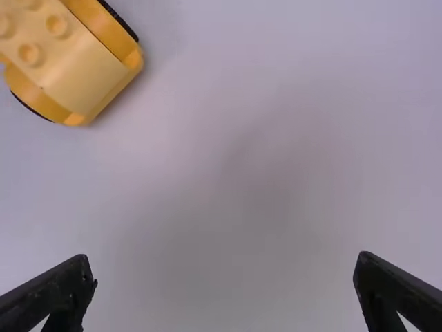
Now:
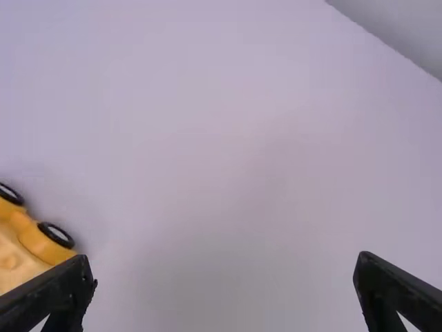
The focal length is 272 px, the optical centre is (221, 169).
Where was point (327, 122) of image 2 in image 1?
out of view
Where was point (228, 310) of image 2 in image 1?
[324, 160]
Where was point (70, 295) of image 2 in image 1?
on the gripper
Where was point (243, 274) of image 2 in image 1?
[351, 120]
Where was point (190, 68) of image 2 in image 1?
out of view
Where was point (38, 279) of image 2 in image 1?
on the gripper
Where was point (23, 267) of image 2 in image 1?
[77, 41]
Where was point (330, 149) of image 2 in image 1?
out of view
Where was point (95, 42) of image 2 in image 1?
out of view
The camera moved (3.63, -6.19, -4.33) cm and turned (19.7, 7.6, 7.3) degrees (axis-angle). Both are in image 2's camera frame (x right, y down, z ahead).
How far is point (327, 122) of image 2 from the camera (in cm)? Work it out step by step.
In image 1: out of view, so can't triangulate
Depth ≈ 25.9 cm
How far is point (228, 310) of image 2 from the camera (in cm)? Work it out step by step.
In image 1: (324, 160)
Lens distortion: small
Corrected for the turn = (324, 160) rotated by (-19.7, -7.6, -7.3) degrees = (292, 243)
Parallax in y = 243 - 310 = -67 px
Pixels from centre = 243 - 169 = 74 px
Depth = (focal length · move down - pixels from centre · move ahead) / parallax = (272 · (-6.19) - 74 · (-4.33)) / (-67) = (-1683.68 - (-320.42)) / (-67) = -1363.26 / (-67) = 20.3 cm
